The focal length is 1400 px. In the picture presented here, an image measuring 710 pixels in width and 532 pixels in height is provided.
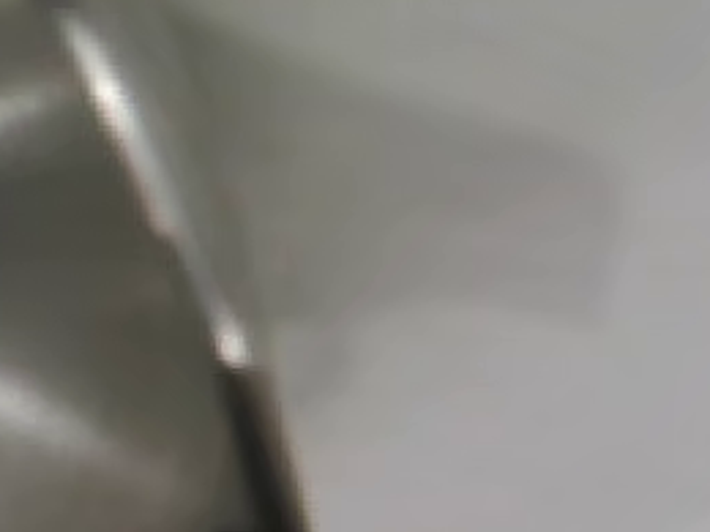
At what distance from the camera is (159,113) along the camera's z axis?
0.681ft

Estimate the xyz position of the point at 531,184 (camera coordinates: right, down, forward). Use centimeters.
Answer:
(2.5, -1.2, 20.2)

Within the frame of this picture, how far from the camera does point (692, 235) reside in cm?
20.1

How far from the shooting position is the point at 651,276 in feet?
0.67

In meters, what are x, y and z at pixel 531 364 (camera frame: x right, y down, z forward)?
(0.026, 0.015, 0.210)

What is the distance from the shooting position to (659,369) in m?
0.21

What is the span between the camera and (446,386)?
21.4cm

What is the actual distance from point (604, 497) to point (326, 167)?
66 mm

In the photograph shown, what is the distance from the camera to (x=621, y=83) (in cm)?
19.6

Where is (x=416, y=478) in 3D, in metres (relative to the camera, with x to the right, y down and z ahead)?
(0.010, 0.033, 0.219)

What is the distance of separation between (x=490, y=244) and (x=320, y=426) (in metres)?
0.04

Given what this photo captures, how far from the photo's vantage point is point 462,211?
0.673 ft

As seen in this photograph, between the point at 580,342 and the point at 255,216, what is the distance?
0.170ft

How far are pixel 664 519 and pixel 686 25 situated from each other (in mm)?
74

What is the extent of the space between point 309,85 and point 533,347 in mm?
51

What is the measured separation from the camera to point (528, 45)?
0.20 metres

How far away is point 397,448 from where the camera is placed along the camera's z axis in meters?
0.22
